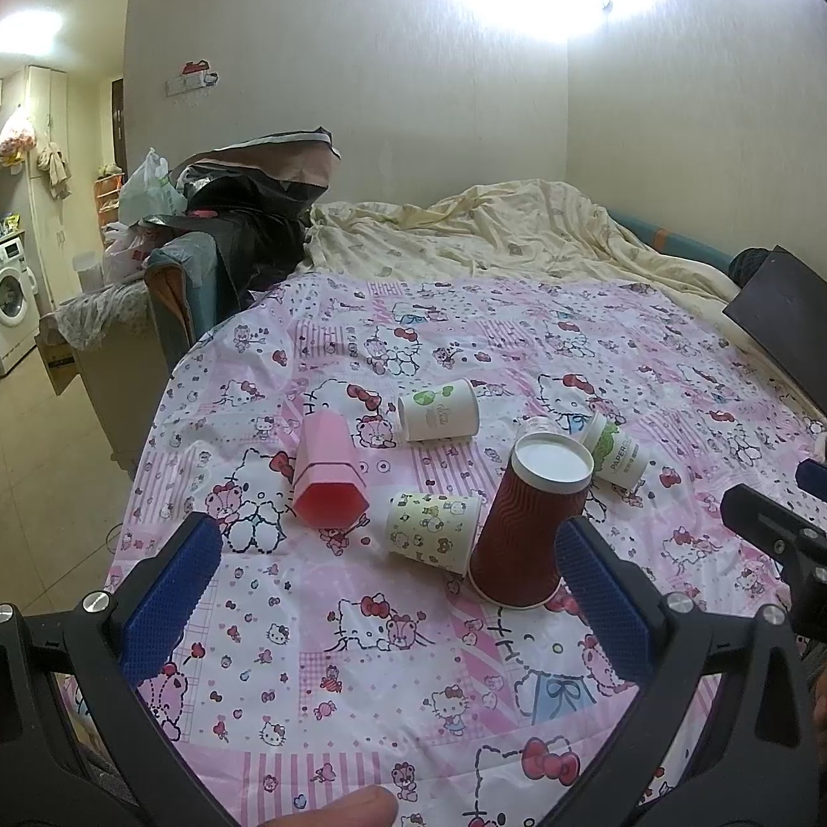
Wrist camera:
Suppose the image were accidentally flipped horizontally. Would the red ribbed paper cup seen at column 546, row 480 then show up to the left or right of the pink cup seen at column 328, row 486?
A. left
B. right

A

A gripper sweeps horizontally across the image from the right edge to the left edge. Which does it pass first, the pink cup seen at column 328, row 486 or the red ribbed paper cup seen at column 546, row 480?
A. the pink cup
B. the red ribbed paper cup

B

